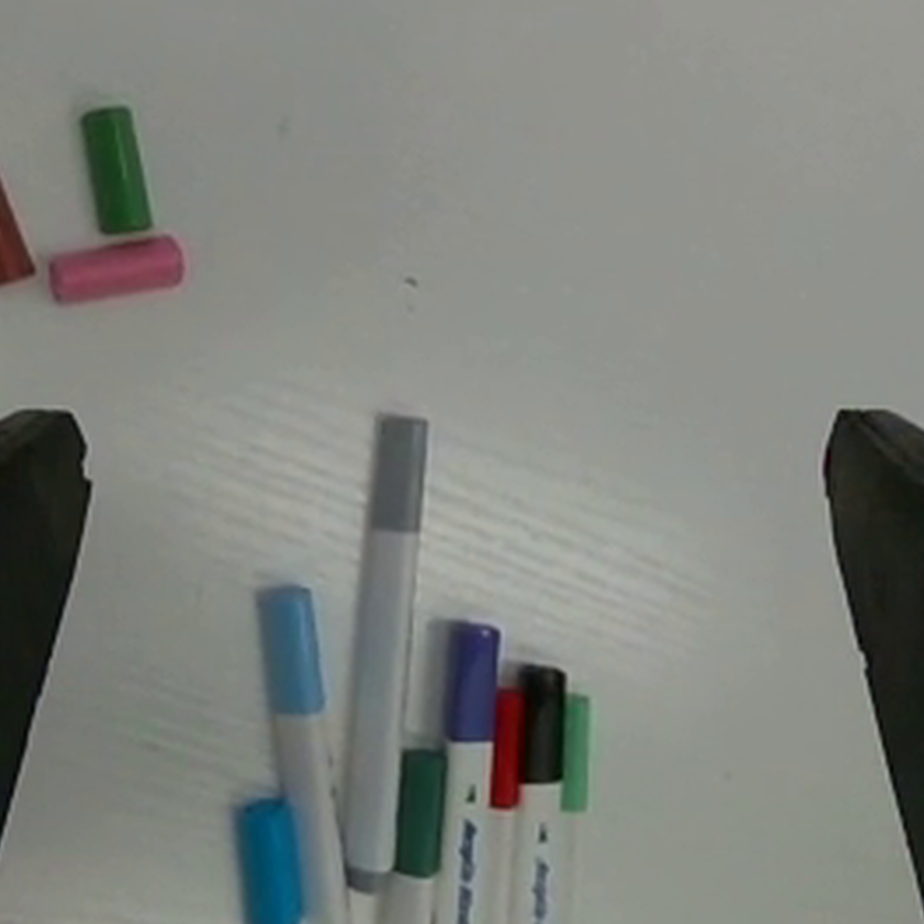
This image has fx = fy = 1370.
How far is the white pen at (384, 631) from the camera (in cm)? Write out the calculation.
True size ≈ 12.0 cm
Edges: (363, 891), (402, 416)
Size in pixels = √((402 − 363)² + (891 − 416)²) = 477 px
Depth = focal length × true size ÷ size in pixels = 1370 × 12.0 ÷ 477 = 34.5 cm
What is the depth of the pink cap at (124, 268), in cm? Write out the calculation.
True size ≈ 3.2 cm
Edges: (49, 281), (184, 258)
Size in pixels = √((184 − 49)² + (281 − 258)²) = 137 px
Depth = focal length × true size ÷ size in pixels = 1370 × 3.2 ÷ 137 = 32.0 cm
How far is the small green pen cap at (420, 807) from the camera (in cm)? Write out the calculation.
True size ≈ 3.1 cm
Edges: (417, 877), (424, 751)
Size in pixels = √((424 − 417)² + (877 − 751)²) = 126 px
Depth = focal length × true size ÷ size in pixels = 1370 × 3.1 ÷ 126 = 33.7 cm
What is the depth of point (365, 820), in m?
0.346
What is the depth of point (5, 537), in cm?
12.8
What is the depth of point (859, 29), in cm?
45.9
